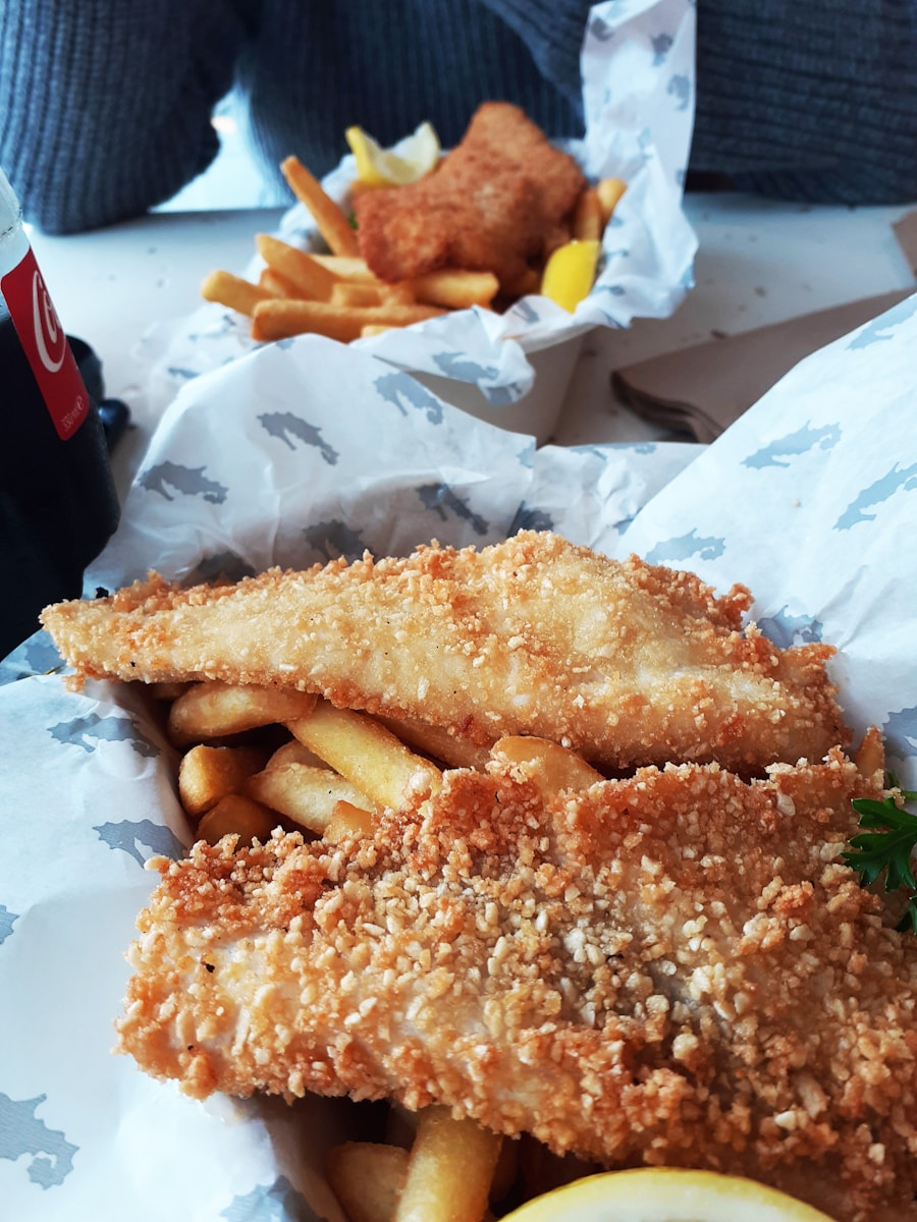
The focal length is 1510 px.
Is the french fry at (330, 318) or the lemon wedge at (393, 158) the nearer one? french fry
Determine the length of the french fry at (330, 318). (Unit: millimetres) Digits only. 72
Does the lemon wedge at (393, 158) surpass 10 mm in width? Yes
gripper aperture needed for the french fry at (330, 318), in millimetres? Digits only. 13
